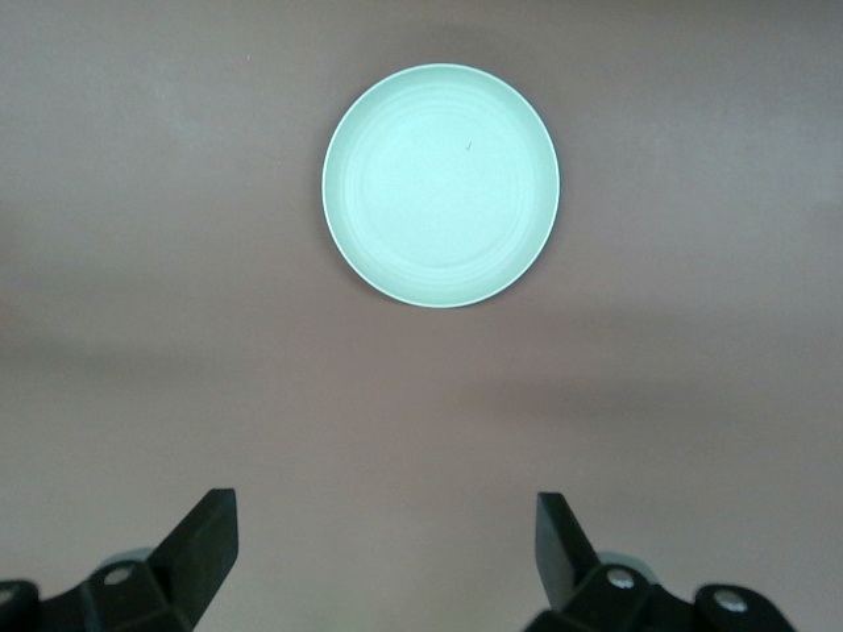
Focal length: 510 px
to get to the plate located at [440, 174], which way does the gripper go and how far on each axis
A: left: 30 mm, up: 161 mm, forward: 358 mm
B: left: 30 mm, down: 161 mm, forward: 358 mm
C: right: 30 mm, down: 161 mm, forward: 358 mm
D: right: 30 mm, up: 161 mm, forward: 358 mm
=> D
